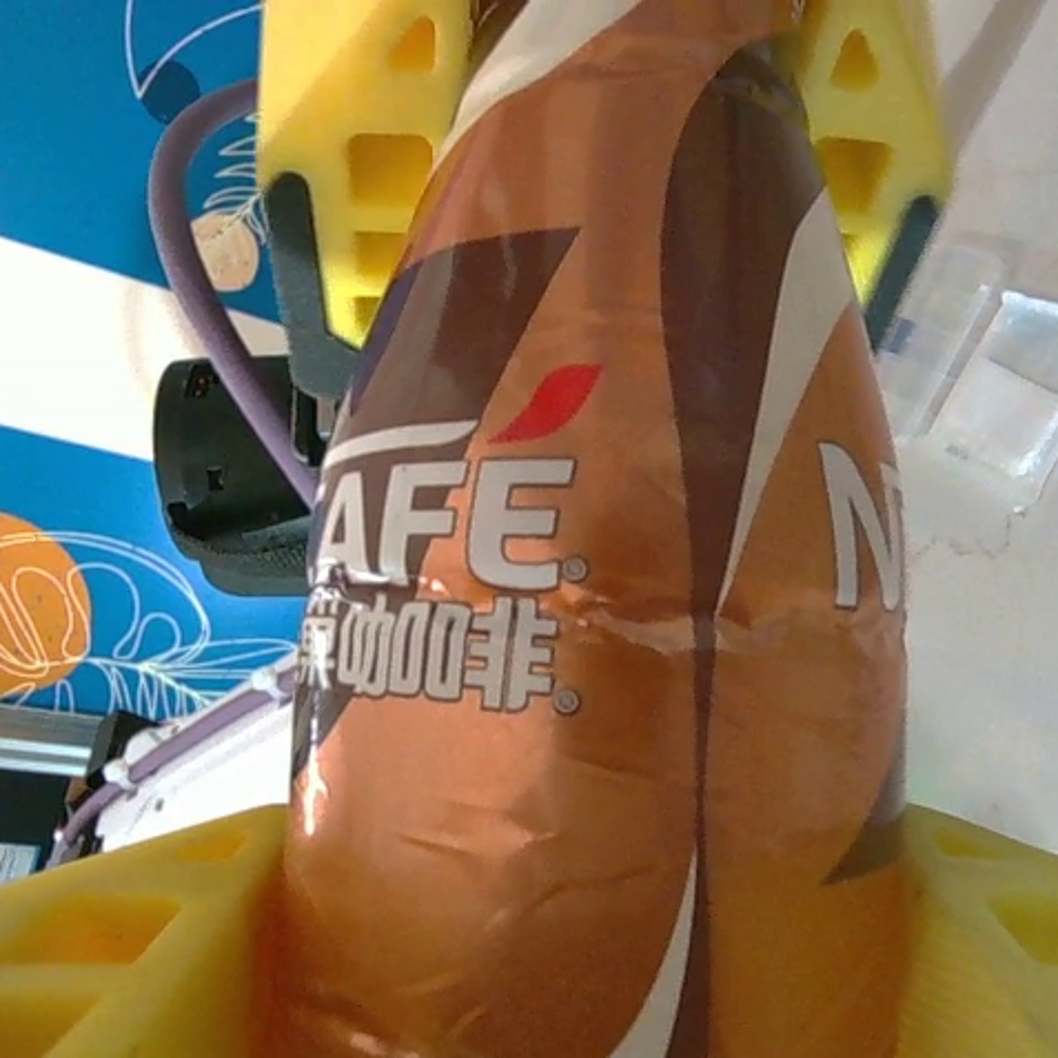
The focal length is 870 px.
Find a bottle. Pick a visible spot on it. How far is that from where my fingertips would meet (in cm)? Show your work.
Where the fingertips would meet: at (582, 844), depth ≈ 9.4 cm
Bottle: at (602, 704), depth ≈ 6.4 cm
Forward = object depth - fingertip depth = 6.4 - 9.4 = -3.0 cm
Right of the fingertips ≈ 0.1 cm
Down from the fingertips ≈ -2.1 cm
Straight-line distance = √(forward² + right² + down²) = √((-3.0)² + 0.1² + (-2.1)²) = 3.7 cm
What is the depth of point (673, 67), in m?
0.072
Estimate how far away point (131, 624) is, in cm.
66.6
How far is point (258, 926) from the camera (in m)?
0.072
